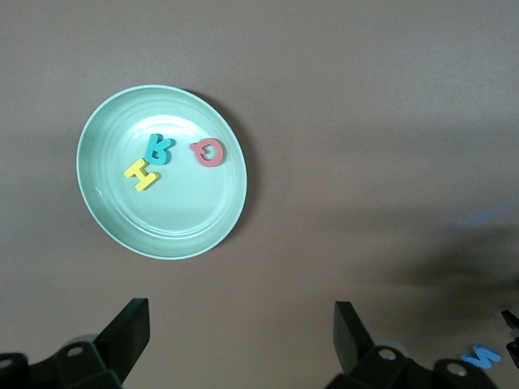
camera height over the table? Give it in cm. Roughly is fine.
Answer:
About 36 centimeters.
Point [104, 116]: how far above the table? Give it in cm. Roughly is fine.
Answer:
About 2 centimeters.
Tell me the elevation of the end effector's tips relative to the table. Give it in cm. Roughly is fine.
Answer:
About 22 centimeters.
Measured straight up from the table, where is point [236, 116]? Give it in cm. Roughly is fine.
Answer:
About 0 centimeters.
